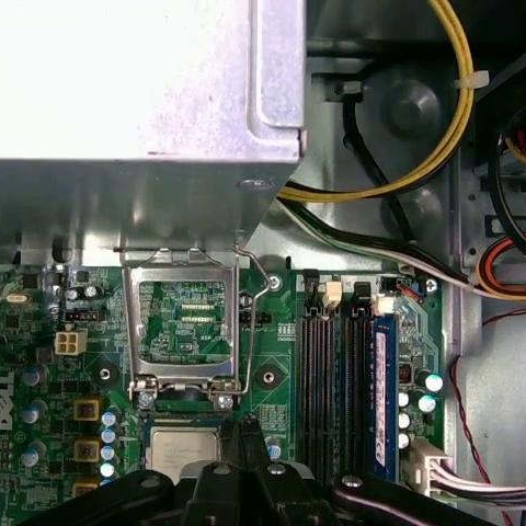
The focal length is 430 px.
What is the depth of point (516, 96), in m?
0.183
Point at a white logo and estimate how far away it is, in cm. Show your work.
Pixel: (4, 391)
Edges: (4, 377), (4, 430)
Size in pixels = 430 − 377 = 53 px
Physical size ≈ 2.4 cm
Distance = focal length × physical size ÷ size in pixels = 430 × 2.4 ÷ 53 = 19.5 cm
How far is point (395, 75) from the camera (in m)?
0.218
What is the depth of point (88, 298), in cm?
20.0
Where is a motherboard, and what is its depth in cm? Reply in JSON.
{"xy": [44, 413], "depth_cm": 19.9}
